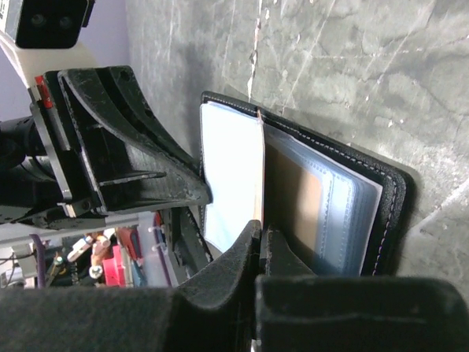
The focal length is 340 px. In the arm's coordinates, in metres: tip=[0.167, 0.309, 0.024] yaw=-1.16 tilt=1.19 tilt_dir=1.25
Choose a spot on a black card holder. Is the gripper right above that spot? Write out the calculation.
Black card holder: at (393, 212)
Where the gripper would land: (297, 224)
Offset right in the picture ≈ 0.058 m
Offset up in the picture ≈ 0.021 m
Picture right, in the arm's axes = (cos(yaw), sin(yaw)) = (cos(-1.16), sin(-1.16)) = (0.399, -0.917)
Picture up, in the arm's axes = (-sin(yaw), cos(yaw)) = (0.917, 0.399)
Move = offset right · picture right + offset up · picture up = 0.058 · (0.399, -0.917) + 0.021 · (0.917, 0.399) = (0.042, -0.045) m
New position = tip + move = (0.167, 0.309) + (0.042, -0.045) = (0.209, 0.264) m
Distance to move = √(0.042² + (-0.045)²) = 0.062 m
Lined up (within 0.02 m)? 0.062 ≥ 0.02, so no
